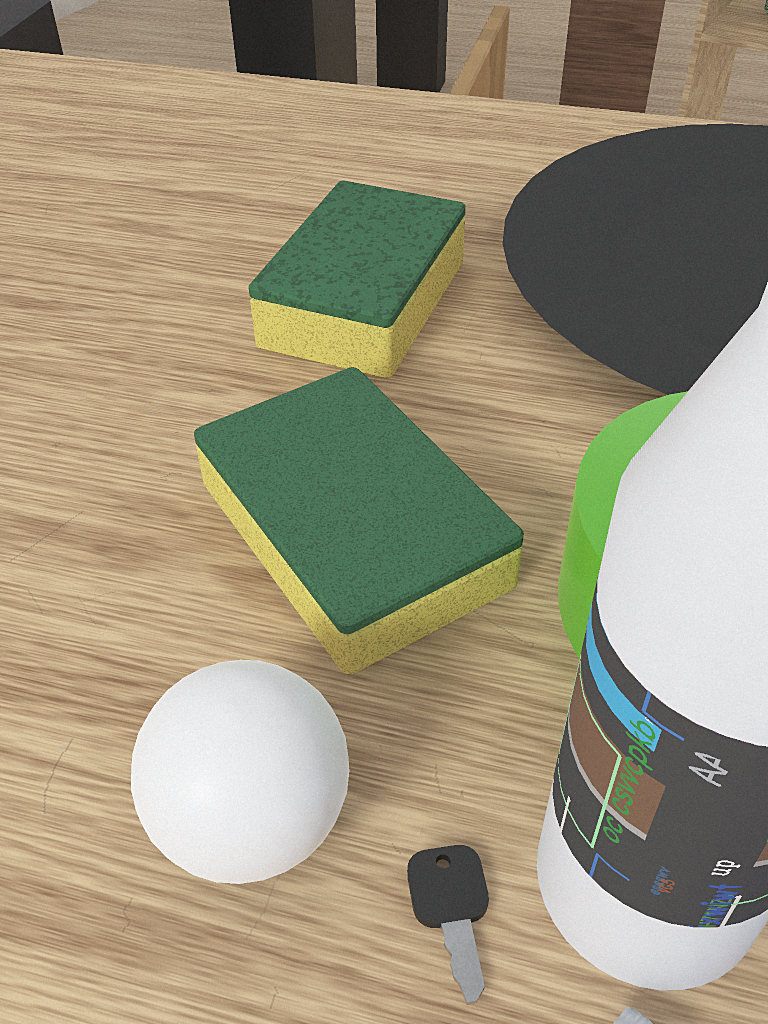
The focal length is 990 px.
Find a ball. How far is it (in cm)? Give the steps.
Position in the image: (239, 771)
Edge pixels: (240, 660), (240, 883)
Span in the image = 883 - 660 = 223 px
Actual span ≈ 5.5 cm
Depth = focal length · actual span / span in the image = 990 · 5.5 / 223 = 24.4 cm
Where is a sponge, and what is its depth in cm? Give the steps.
Position in the image: (359, 277)
Edge pixels: (275, 255), (442, 294)
Span in the image = √((442 - 275)² + (294 - 255)²) = 171 px
Actual span ≈ 7.9 cm
Depth = focal length · actual span / span in the image = 990 · 7.9 / 171 = 45.7 cm
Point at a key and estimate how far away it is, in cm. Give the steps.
Position in the image: (452, 907)
Edge pixels: (441, 847), (468, 1004)
Span in the image = √((468 - 441)² + (1004 - 847)²) = 159 px
Actual span ≈ 4.0 cm
Depth = focal length · actual span / span in the image = 990 · 4.0 / 159 = 24.9 cm
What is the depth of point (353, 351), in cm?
41.5
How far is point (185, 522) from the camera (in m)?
0.36
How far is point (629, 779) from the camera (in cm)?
19.4
